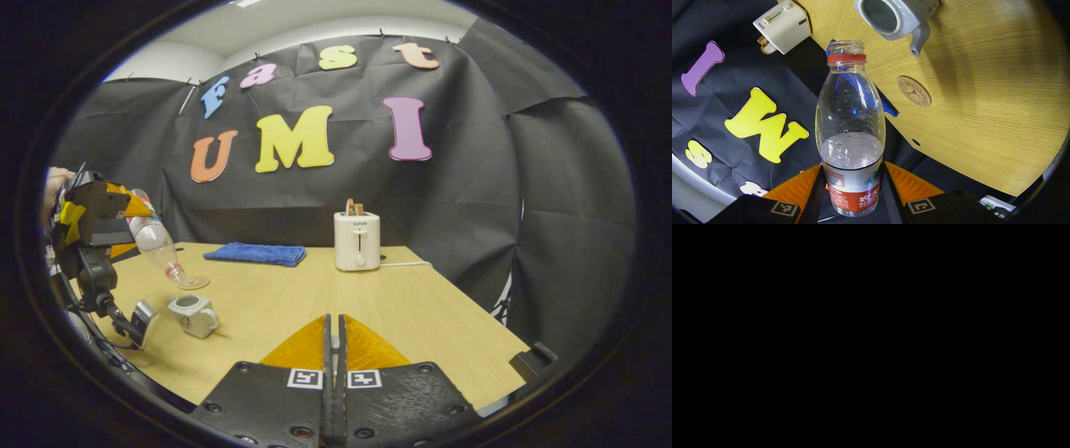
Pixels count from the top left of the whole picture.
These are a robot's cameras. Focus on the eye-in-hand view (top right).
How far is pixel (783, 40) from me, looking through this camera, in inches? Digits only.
13.0
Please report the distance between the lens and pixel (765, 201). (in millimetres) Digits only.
60
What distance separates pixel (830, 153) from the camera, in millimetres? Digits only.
106
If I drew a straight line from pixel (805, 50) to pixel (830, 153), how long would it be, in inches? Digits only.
20.6
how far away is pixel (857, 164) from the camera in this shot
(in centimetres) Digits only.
10.7
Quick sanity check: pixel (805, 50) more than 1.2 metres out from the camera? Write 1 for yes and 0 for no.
0
